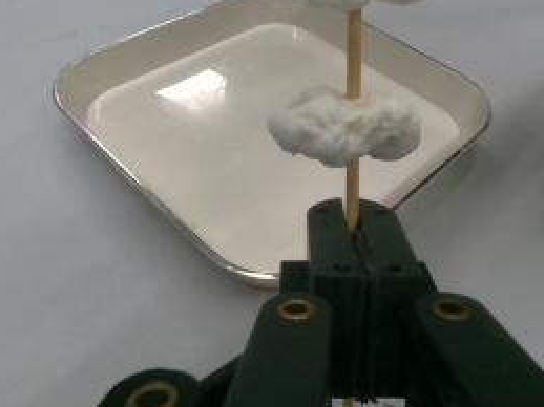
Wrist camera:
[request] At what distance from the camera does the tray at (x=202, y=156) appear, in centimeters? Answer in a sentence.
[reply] In camera coordinates, the tray at (x=202, y=156) has a depth of 19.5 centimeters.
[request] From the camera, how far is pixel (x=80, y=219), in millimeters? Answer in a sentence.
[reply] Pixel (x=80, y=219) is at a depth of 174 millimeters.
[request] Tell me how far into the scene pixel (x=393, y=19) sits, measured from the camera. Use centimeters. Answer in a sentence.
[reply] The camera is separated from pixel (x=393, y=19) by 28.1 centimeters.
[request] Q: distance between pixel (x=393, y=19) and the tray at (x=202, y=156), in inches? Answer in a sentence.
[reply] Pixel (x=393, y=19) and the tray at (x=202, y=156) are 6.5 inches apart.
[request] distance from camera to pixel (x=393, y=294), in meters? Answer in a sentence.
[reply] The distance from the camera to pixel (x=393, y=294) is 0.079 meters.
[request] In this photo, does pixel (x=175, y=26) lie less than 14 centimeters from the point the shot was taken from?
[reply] nope
